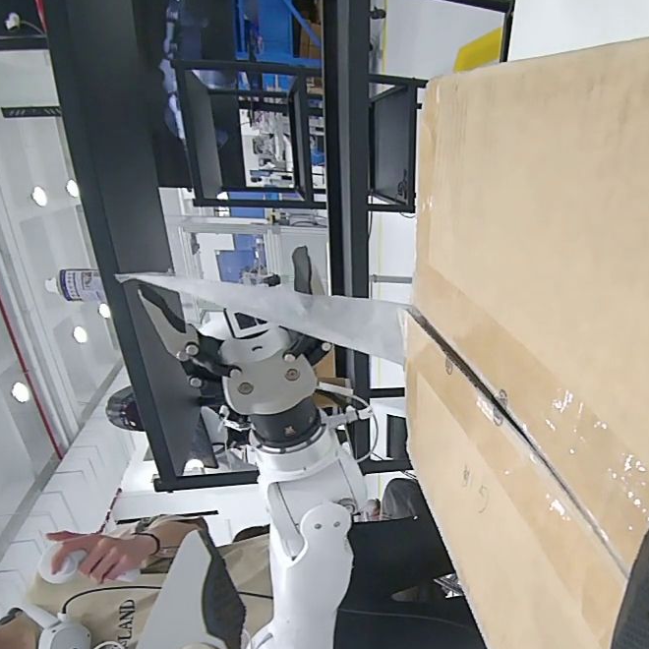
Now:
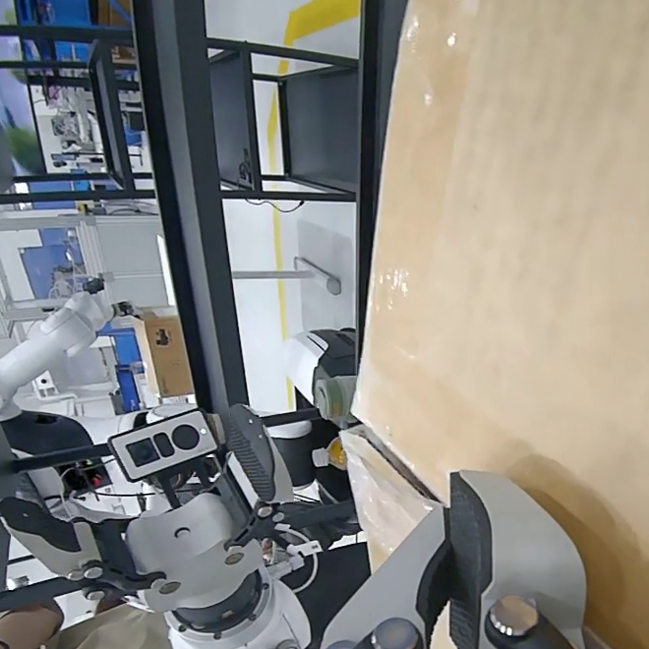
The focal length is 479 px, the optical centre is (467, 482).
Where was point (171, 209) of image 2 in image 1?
[335, 213]
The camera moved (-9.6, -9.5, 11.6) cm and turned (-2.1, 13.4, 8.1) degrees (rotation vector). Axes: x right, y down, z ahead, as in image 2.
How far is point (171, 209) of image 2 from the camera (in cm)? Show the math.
In image 1: (335, 213)
Lens distortion: too large to triangulate
Estimated depth ≈ 62.2 cm
